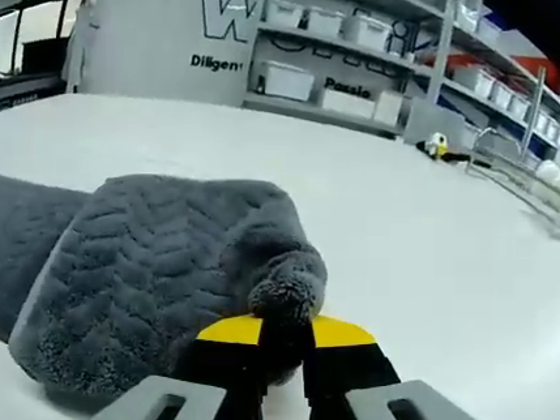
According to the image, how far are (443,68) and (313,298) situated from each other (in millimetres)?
2389

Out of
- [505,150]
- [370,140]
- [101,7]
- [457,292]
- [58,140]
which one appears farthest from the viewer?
[505,150]

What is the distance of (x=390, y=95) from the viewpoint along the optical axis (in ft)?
6.850

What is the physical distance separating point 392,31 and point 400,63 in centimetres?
76.2

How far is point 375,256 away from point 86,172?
1.105 ft

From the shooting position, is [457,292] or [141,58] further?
[141,58]

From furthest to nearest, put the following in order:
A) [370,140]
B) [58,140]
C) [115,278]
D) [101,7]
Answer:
1. [101,7]
2. [370,140]
3. [58,140]
4. [115,278]

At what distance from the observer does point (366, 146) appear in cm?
73.0

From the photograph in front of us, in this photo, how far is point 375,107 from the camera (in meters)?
2.131

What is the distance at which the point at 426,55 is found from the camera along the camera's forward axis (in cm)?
222.4

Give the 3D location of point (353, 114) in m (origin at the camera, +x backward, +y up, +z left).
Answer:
(-2.131, 0.786, -0.606)

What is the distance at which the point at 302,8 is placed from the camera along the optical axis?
66.73 inches

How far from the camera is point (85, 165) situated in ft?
0.963

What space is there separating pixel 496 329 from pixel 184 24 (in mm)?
2780

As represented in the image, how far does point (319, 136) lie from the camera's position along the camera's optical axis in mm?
719

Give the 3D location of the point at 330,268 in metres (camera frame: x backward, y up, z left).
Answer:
(-0.222, -0.048, -0.042)

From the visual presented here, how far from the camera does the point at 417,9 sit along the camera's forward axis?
5.418 feet

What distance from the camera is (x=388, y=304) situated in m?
0.191

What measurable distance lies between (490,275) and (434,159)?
27.64 inches

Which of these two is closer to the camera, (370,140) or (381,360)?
(381,360)

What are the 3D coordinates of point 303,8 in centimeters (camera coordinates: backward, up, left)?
(-168.6, 152.4, -17.9)

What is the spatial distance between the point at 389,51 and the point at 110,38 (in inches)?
107.98
